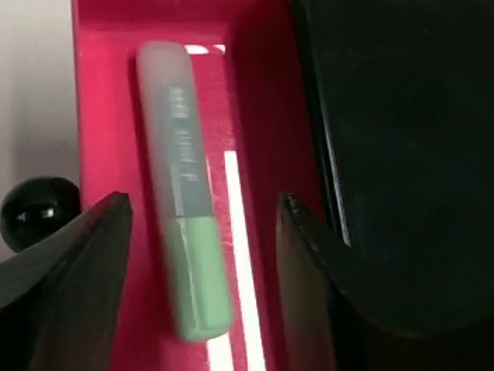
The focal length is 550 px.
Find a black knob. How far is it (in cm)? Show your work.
Location: (39, 206)
Edges: (0, 230), (74, 185)
Size in pixels = √((74 - 0)² + (230 - 185)²) = 87 px
True size ≈ 2.9 cm
Distance from the camera = focal length · true size / size in pixels = 550 · 2.9 / 87 = 18.3 cm
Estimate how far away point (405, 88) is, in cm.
20.6
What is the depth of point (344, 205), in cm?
18.3
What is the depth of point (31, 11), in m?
0.36
